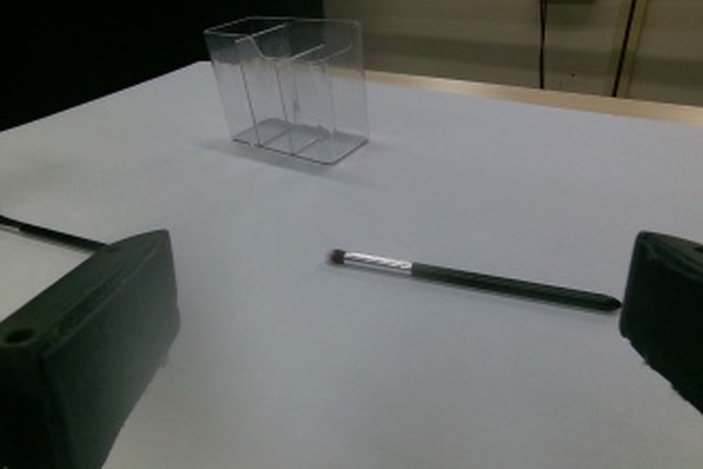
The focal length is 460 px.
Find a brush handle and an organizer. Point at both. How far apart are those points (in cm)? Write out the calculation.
Brush handle: pixel (552, 294), depth ≈ 22.7 cm
Organizer: pixel (286, 62), depth ≈ 34.3 cm
Difference across the image ≈ 21.5 cm
Depth difference = 34.3 - 22.7 = 11.6 cm
Distance = √(difference across the image² + depth difference²) = √(21.5² + 11.6²) = 24.4 cm
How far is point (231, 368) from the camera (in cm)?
21.3
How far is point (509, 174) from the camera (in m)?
0.337
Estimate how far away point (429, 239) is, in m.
0.281
